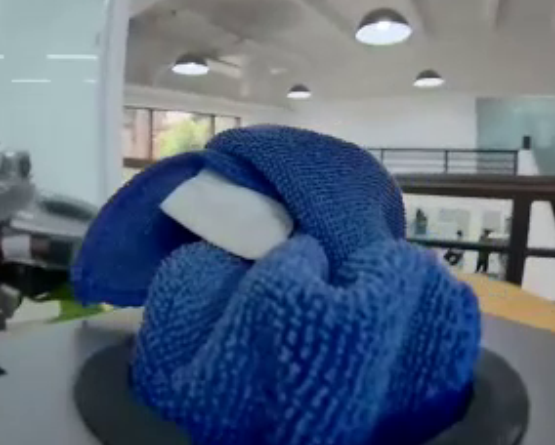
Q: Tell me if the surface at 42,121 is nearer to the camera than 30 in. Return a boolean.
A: False
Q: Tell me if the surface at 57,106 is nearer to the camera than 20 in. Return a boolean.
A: False
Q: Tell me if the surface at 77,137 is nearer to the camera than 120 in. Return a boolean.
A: True
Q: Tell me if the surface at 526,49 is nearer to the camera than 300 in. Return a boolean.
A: True
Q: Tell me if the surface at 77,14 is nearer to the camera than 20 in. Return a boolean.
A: False
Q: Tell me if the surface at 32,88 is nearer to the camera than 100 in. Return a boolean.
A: True
